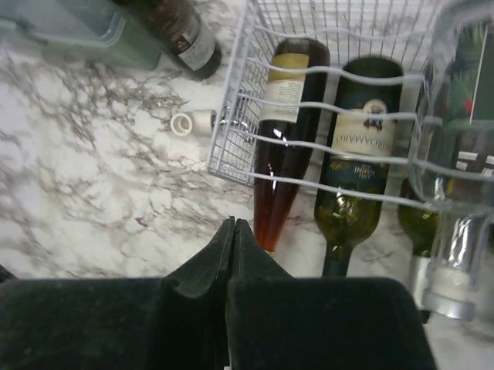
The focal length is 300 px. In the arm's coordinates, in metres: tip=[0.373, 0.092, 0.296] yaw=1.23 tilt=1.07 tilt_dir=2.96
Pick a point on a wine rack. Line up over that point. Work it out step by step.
Wine rack: pixel (391, 28)
Going straight down, the gripper lands at: (304, 235)
Gap right in the image ≈ 0.133 m
Gap up in the image ≈ 0.276 m
Image right, in the arm's axes = (cos(yaw), sin(yaw)) = (cos(1.23), sin(1.23)) = (0.334, 0.942)
Image up, in the arm's axes = (-sin(yaw), cos(yaw)) = (-0.942, 0.334)
Move = gap right * image right + gap up * image up = 0.133 * (0.334, 0.942) + 0.276 * (-0.942, 0.334) = (-0.216, 0.217) m
New position = tip + move = (0.373, 0.092) + (-0.216, 0.217) = (0.157, 0.309) m
Distance to move = sqrt((-0.216)^2 + 0.217^2) = 0.306 m
Lined up before moving (within 0.02 m)? 0.306 >= 0.02, so no
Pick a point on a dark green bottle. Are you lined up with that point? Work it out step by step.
Dark green bottle: pixel (186, 38)
Going straight down, the gripper lands at: (304, 235)
Gap right in the image ≈ -0.129 m
Gap up in the image ≈ 0.253 m
Image right, in the arm's axes = (cos(yaw), sin(yaw)) = (cos(1.23), sin(1.23)) = (0.334, 0.942)
Image up, in the arm's axes = (-sin(yaw), cos(yaw)) = (-0.942, 0.334)
Move = gap right * image right + gap up * image up = -0.129 * (0.334, 0.942) + 0.253 * (-0.942, 0.334) = (-0.281, -0.037) m
New position = tip + move = (0.373, 0.092) + (-0.281, -0.037) = (0.092, 0.055) m
Distance to move = sqrt((-0.281)^2 + (-0.037)^2) = 0.283 m
Lined up (within 0.02 m)? 0.283 >= 0.02, so no
